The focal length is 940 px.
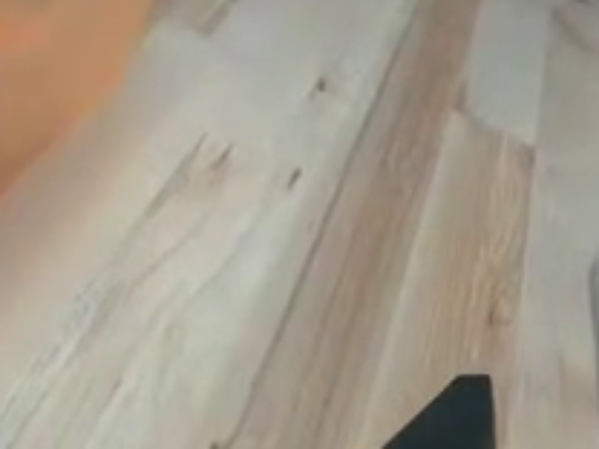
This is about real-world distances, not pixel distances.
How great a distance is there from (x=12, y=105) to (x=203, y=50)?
144mm

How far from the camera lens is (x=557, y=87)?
19.84 inches

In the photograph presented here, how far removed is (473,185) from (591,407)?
12.3 cm

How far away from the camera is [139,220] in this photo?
31.7 cm

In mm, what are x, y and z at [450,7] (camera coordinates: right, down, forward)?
(90, -127, 543)

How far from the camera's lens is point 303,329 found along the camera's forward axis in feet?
0.975

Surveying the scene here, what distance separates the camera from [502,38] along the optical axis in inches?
20.97

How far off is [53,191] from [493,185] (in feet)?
0.601

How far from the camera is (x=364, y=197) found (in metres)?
0.363

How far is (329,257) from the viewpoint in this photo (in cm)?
32.9

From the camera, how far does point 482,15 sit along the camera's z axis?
1.806 feet

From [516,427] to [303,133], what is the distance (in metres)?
0.155

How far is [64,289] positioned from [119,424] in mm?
50

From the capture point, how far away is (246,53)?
42.3 cm

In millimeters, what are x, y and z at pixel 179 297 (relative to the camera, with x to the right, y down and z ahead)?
(-34, 22, 293)

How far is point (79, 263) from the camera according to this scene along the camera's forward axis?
0.962ft

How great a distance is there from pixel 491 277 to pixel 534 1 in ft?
1.031

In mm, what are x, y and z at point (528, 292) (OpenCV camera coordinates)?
(87, 26, 347)
